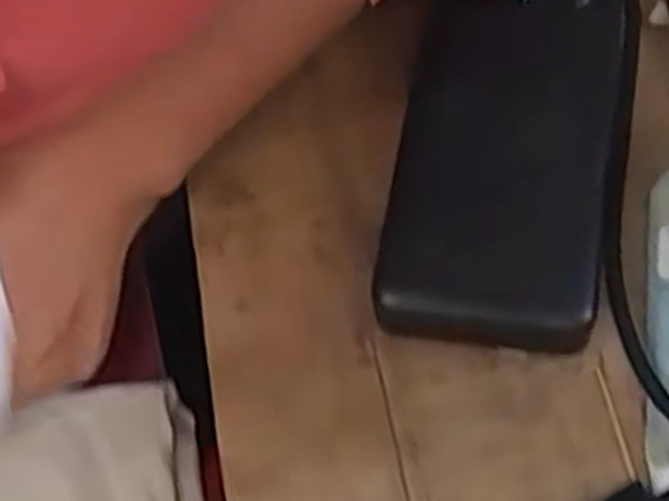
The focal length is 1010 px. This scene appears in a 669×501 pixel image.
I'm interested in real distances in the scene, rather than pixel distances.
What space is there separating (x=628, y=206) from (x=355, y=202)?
9.9 centimetres

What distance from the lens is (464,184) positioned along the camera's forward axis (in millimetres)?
344

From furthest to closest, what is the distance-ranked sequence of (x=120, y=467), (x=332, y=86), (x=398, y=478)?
(x=332, y=86), (x=120, y=467), (x=398, y=478)

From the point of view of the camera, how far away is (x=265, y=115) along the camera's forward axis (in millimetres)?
377

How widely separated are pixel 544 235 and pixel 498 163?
34 mm

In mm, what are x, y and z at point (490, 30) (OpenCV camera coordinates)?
(59, -83, 374)

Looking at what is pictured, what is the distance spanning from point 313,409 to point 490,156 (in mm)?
106

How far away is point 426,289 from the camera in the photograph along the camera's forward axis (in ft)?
1.066

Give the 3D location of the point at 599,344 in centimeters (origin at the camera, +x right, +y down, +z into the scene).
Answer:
(8.8, 3.1, 32.9)

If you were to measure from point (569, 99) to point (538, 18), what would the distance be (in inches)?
1.51

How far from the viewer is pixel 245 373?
0.335 metres

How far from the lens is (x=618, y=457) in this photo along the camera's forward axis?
0.311 meters

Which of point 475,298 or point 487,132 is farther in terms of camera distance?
point 487,132

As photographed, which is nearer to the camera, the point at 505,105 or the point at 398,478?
the point at 398,478

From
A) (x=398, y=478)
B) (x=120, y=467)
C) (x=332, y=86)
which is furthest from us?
(x=332, y=86)

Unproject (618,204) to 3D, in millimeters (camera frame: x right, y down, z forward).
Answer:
(101, -17, 350)

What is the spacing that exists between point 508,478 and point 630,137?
5.50 inches

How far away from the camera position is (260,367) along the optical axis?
1.103ft

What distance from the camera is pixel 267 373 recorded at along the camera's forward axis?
33.5 cm

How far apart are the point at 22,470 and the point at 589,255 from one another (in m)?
0.200

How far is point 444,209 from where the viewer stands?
0.340 metres

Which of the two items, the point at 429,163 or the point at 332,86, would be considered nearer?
the point at 429,163

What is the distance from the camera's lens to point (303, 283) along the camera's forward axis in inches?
13.81
